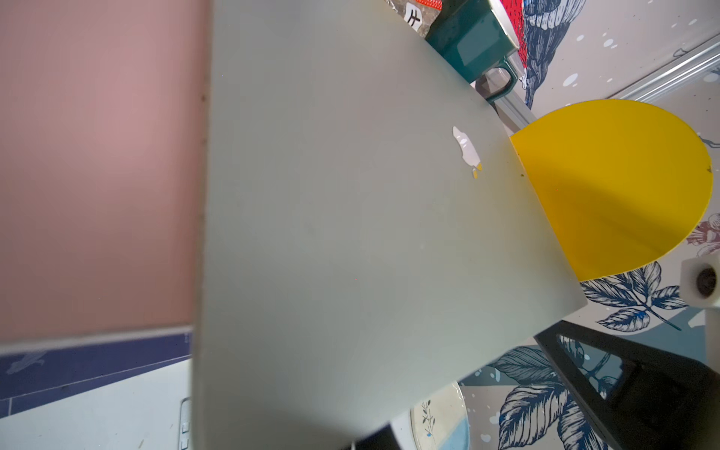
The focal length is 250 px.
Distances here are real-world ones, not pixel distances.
* **direct distance the point at (476, 69)–the point at (399, 229):** 252 millimetres
* **farther target (the point at (476, 69), the point at (318, 178)):** the point at (476, 69)
* **camera-to-point at (474, 64) distance:** 257 millimetres
* **the point at (618, 404) depth from viewpoint:** 160 millimetres
* **the point at (516, 362) distance from viewpoint:** 649 millimetres
* **farther-by the point at (471, 284) vs the point at (399, 229):** 21 millimetres
* **d(the point at (471, 284), the point at (516, 362)):** 723 millimetres
